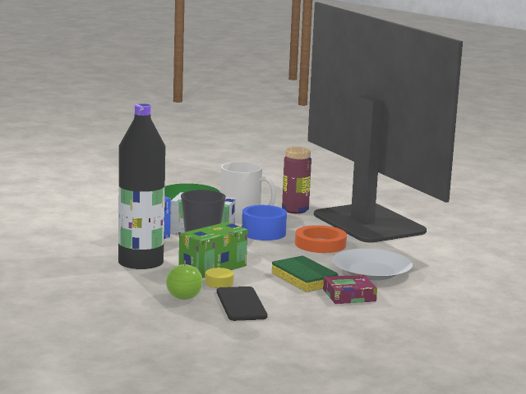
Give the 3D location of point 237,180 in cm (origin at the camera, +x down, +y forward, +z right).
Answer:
(-3.4, 267.2, -5.3)

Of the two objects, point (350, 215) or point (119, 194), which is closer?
point (119, 194)

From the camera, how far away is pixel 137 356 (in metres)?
2.022

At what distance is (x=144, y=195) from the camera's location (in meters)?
2.364

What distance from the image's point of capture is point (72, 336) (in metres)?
2.087

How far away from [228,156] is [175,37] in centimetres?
66.1

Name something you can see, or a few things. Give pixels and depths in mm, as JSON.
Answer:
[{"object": "box", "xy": [349, 289], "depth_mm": 2273}, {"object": "mug", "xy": [244, 185], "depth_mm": 2675}]

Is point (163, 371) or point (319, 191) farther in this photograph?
point (319, 191)

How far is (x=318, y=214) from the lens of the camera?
275.1 centimetres

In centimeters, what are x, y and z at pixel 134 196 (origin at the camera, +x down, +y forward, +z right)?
(-0.1, 236.5, -24.2)

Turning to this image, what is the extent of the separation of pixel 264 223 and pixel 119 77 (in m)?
1.662

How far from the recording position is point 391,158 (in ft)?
8.612

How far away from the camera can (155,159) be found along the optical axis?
2.354 meters

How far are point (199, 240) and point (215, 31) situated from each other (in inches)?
110.63

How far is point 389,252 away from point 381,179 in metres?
0.598

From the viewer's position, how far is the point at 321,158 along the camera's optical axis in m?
3.237

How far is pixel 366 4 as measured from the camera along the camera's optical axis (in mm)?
5933
